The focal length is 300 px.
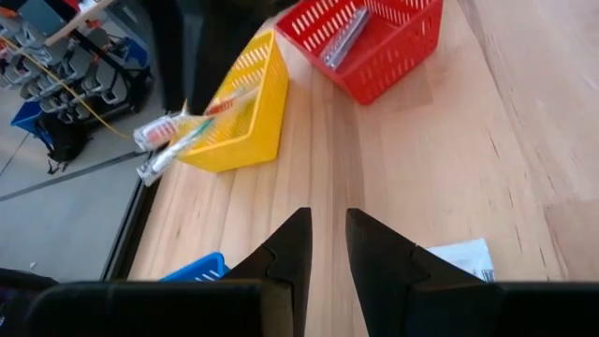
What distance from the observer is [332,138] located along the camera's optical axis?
290mm

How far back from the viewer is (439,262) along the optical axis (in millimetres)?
65

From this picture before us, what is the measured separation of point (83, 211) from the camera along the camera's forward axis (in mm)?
2271

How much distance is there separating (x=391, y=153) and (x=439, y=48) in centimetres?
11.8

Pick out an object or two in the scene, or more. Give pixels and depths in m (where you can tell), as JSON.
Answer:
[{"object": "wrapped toothbrush", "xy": [169, 153], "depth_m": 0.290}, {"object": "yellow basket", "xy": [245, 119]}, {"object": "silver tube", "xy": [343, 35], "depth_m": 0.335}]

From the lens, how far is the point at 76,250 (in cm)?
203.9

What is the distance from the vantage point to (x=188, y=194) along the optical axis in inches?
13.96

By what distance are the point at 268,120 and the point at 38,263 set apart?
2779 mm

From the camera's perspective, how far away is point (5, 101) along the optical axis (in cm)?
366.4

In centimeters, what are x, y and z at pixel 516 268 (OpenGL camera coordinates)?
(12.4, -5.6, -17.3)

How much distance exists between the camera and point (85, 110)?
2.718 meters

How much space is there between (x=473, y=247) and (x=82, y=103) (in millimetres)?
3138

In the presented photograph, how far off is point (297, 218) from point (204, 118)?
0.889 ft

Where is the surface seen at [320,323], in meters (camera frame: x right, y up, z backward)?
(0.013, -0.106, -0.211)

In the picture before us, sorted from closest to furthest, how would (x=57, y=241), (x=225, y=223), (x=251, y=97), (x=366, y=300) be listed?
(x=366, y=300)
(x=225, y=223)
(x=251, y=97)
(x=57, y=241)

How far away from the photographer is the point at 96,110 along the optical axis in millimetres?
2692

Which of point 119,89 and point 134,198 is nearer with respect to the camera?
point 134,198

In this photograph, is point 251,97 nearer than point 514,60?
No
